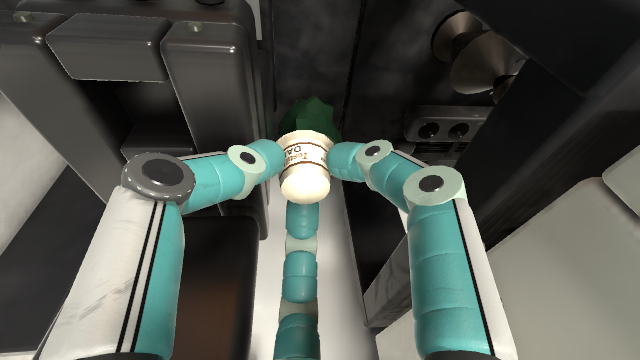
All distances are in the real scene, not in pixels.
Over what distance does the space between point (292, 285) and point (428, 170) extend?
0.270ft

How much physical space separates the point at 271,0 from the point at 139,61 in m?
0.25

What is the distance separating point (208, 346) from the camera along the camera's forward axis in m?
0.15

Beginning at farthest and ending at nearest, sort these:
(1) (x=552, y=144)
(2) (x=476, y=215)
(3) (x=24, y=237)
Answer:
(3) (x=24, y=237)
(2) (x=476, y=215)
(1) (x=552, y=144)

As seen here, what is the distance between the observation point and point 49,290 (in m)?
0.34

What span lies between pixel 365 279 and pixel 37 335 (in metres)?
0.41

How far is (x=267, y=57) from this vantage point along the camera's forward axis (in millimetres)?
344

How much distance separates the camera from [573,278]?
0.10 meters

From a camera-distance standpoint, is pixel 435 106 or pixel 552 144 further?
pixel 435 106

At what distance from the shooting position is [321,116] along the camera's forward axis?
0.40 metres

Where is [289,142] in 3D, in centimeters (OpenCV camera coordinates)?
(-1.5, -1.9, 13.2)

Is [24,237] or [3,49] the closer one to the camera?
[3,49]

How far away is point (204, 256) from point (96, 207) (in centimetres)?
35.8

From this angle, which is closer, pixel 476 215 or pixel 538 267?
pixel 538 267

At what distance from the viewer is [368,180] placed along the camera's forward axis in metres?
0.11

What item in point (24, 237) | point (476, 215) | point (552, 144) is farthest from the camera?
point (24, 237)

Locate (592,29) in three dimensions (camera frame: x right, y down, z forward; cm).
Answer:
(9.2, -5.1, 8.8)

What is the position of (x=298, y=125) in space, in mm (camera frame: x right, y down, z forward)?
(-31, -78, 373)

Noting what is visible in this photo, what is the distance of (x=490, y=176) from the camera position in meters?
0.14

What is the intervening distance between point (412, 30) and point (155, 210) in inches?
16.61

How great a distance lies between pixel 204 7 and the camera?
158mm

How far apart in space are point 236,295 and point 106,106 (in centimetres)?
14.7

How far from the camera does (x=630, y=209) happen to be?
0.09 meters
